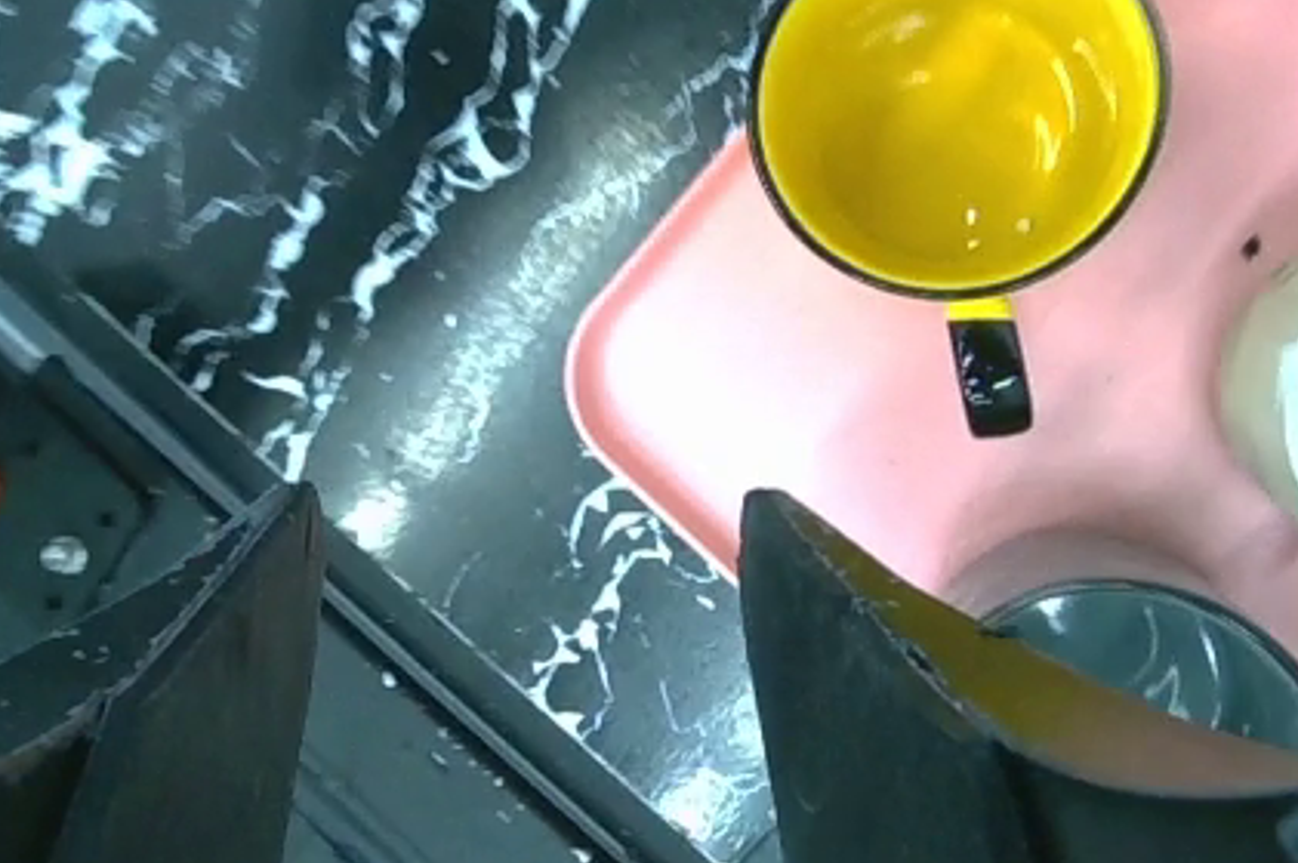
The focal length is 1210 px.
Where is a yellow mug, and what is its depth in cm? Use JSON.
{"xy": [957, 103], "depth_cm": 33.6}
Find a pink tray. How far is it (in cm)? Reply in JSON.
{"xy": [732, 371], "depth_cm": 36.6}
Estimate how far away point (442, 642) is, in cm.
40.2
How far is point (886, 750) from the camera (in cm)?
8.7
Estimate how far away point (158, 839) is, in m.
0.09
